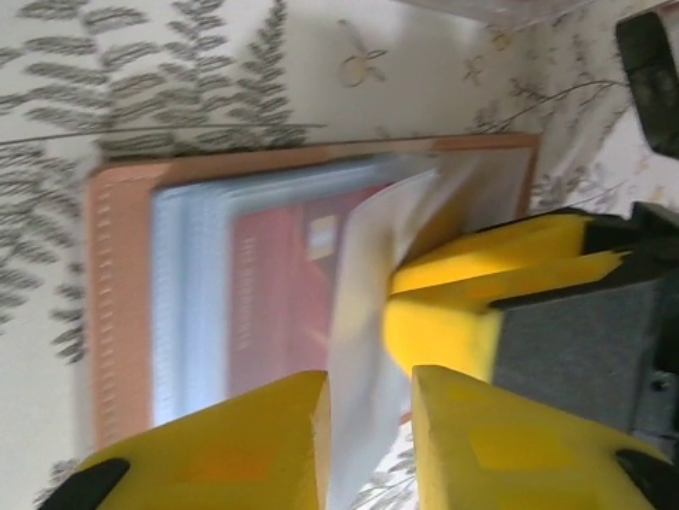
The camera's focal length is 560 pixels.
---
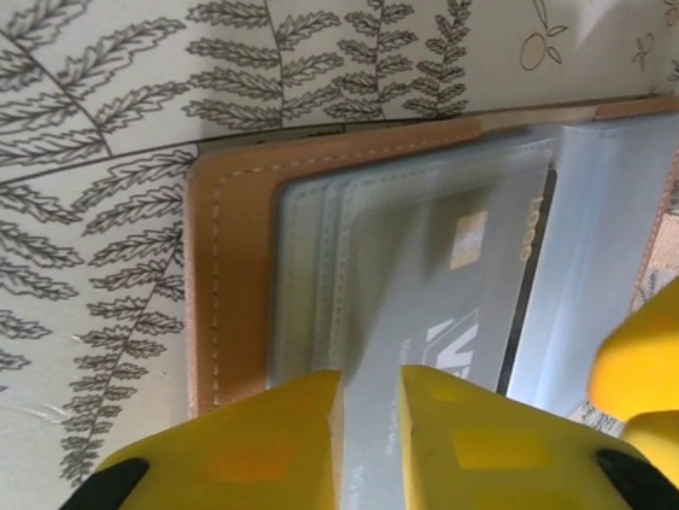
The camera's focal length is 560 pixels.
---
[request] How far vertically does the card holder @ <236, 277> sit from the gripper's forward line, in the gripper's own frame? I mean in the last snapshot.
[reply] Up: 26 mm.
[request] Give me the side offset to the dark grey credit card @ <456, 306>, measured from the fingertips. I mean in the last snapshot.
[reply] Right: 17 mm.
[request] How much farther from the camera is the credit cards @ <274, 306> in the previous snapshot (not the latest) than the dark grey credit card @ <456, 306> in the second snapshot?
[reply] 29 mm.
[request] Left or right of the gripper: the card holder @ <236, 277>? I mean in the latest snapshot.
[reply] Left.
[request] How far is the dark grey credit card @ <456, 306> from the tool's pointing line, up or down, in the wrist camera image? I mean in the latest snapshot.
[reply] Up: 3 mm.
